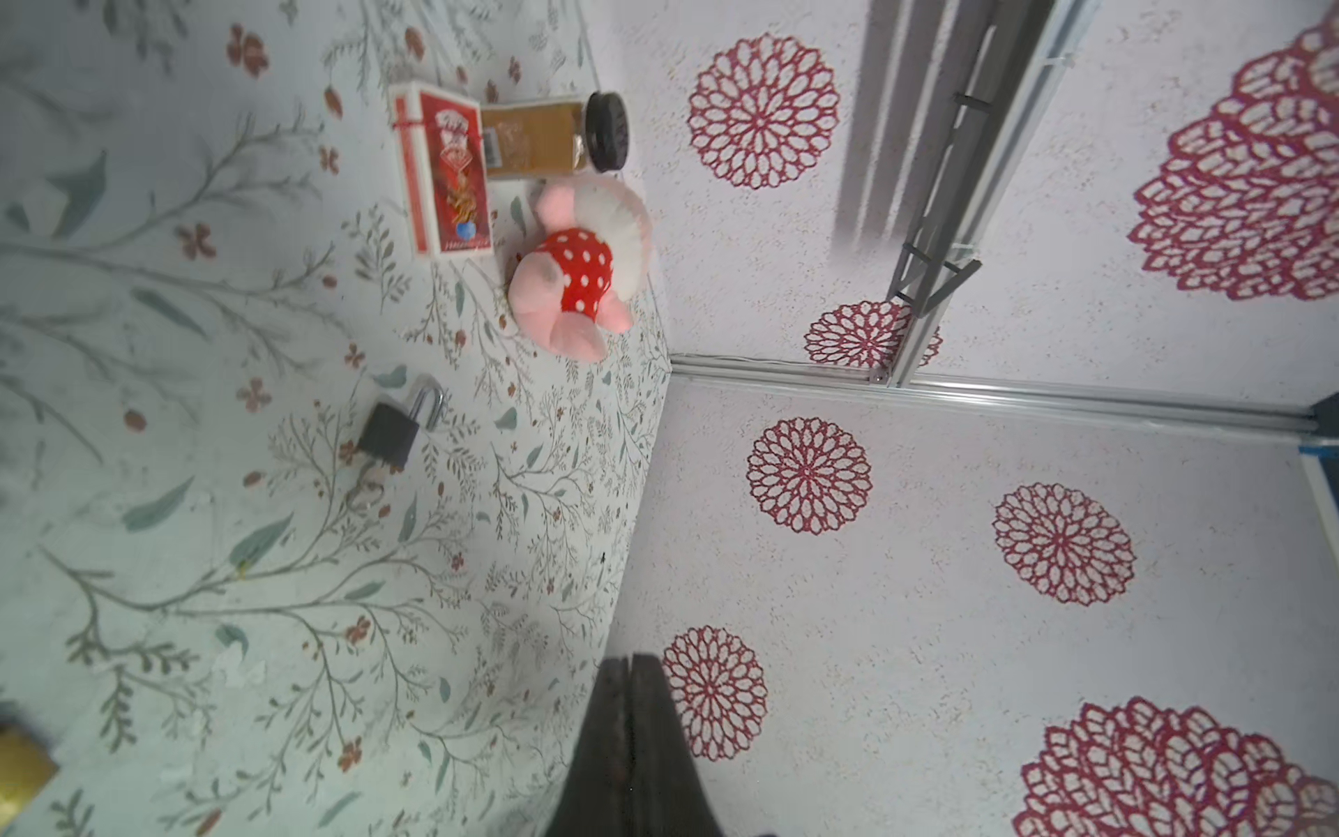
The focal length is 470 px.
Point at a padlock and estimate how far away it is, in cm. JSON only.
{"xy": [388, 437], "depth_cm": 27.6}
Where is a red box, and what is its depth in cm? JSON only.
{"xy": [439, 134], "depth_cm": 27.7}
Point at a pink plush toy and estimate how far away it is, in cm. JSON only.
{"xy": [579, 280], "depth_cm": 37.9}
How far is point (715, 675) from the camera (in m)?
0.730
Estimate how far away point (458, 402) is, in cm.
34.5
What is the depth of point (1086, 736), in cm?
59.9
